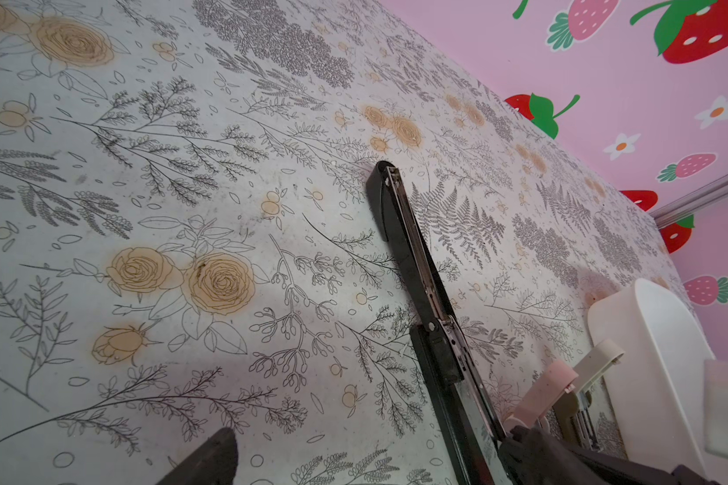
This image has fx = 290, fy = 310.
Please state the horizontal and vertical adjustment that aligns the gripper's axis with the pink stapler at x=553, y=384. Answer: 12.4 centimetres right, then 7.2 centimetres down.
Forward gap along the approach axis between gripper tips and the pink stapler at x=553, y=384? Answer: 9.2 centimetres.
